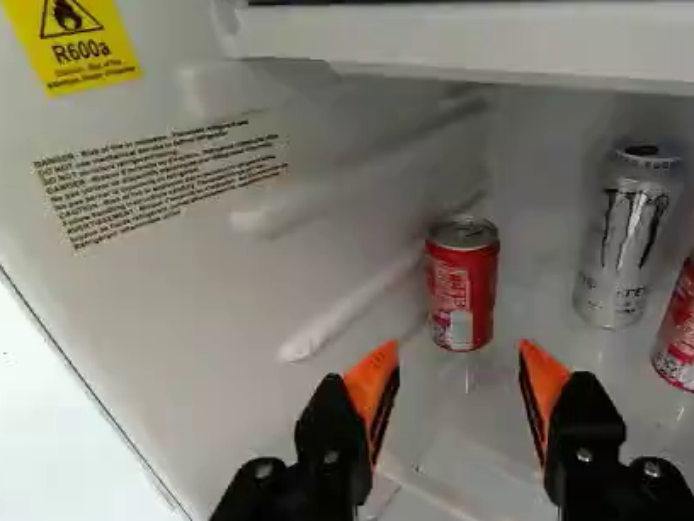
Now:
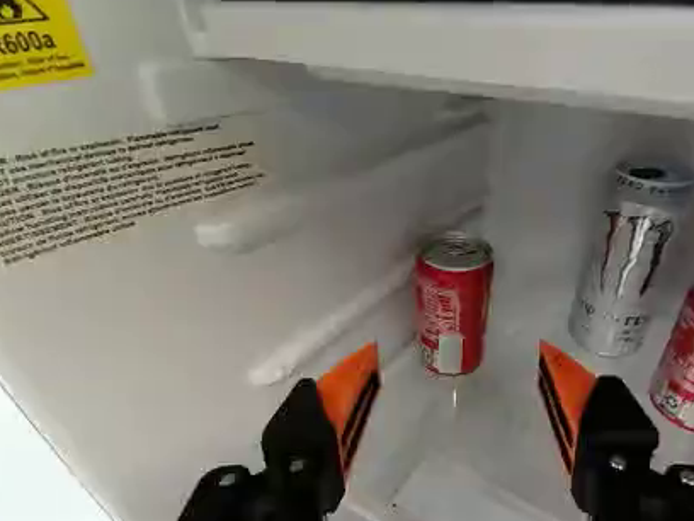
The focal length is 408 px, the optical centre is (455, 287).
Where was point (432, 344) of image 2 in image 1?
[444, 322]
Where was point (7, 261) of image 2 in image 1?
[77, 246]
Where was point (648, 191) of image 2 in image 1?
[644, 167]
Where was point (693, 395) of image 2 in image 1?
[691, 358]
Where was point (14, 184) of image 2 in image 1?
[80, 177]
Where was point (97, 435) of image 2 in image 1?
[154, 404]
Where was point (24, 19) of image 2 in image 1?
[84, 29]
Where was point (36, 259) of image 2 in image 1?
[100, 245]
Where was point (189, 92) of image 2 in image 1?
[223, 91]
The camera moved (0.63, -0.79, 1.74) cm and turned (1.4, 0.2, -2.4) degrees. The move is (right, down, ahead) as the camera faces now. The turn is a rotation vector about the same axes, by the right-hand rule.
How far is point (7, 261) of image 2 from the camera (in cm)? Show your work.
Same point in image 1: (77, 246)
Lens distortion: too large to triangulate
Estimated depth ≈ 11.9 cm
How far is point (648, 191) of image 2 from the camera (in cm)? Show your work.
Same point in image 1: (644, 167)
Lens distortion: small
With the camera's turn undone = (644, 167) rotated by (-1.4, -0.2, 2.4) degrees = (646, 186)
Parallax in y = 186 - 191 = -5 px, too small to triangulate
Estimated depth ≈ 27.3 cm
